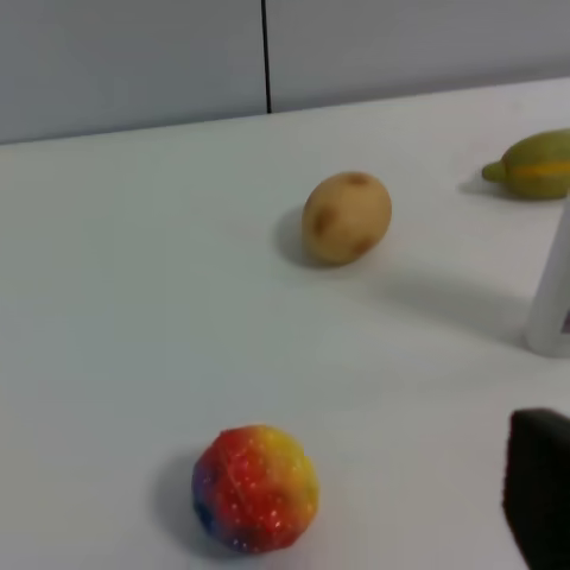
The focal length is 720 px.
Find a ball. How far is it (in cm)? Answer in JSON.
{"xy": [257, 487], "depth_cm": 38.3}
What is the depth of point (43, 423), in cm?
47.9
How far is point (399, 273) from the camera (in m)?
0.538
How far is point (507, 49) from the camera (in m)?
0.676
